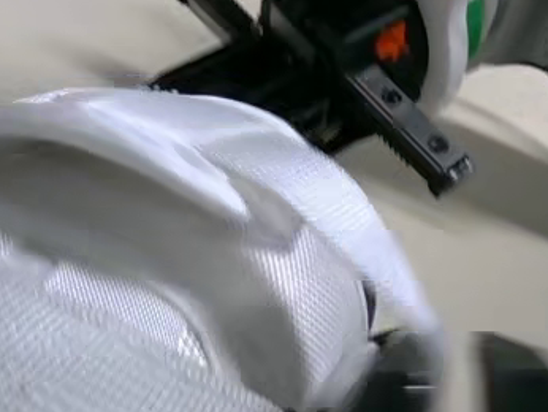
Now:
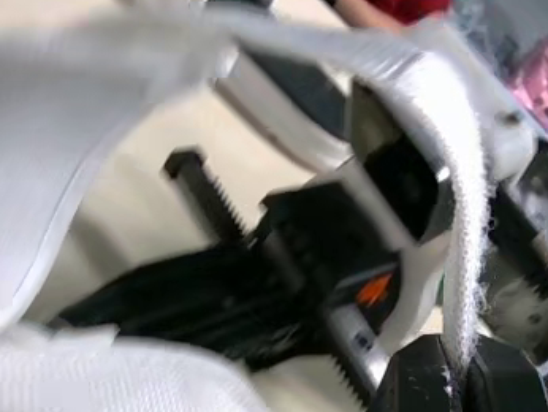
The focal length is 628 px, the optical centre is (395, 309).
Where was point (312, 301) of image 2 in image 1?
[329, 70]
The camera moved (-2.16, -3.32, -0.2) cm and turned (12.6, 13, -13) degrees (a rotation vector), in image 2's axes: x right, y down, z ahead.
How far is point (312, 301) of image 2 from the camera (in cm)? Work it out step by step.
In image 1: (329, 70)
Lens distortion: small
Corrected for the turn = (329, 70) rotated by (-12.6, -13, 13) degrees = (228, 187)
Parallax in y = 187 - 301 = -114 px
Pixels from centre = 187 - 309 = -122 px
Depth = (focal length * move down - pixels from centre * move ahead) / parallax = (628 * (-3.32) - (-122) * (-0.2)) / (-114) = (-2084.96 - 24.4) / (-114) = -2109.36 / (-114) = 18.5 cm
